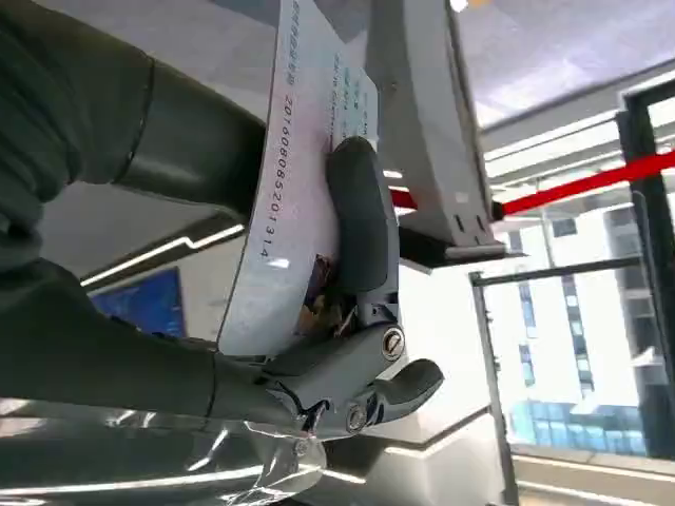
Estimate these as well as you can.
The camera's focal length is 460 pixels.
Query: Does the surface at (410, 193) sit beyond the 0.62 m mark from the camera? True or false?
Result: true
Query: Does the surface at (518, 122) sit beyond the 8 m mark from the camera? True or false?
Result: false
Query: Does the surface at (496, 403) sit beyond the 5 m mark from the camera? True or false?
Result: false
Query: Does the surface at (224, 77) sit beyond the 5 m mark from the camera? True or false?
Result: false
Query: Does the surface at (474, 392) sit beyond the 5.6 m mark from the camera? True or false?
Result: false
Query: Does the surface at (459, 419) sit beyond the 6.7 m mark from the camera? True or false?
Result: false
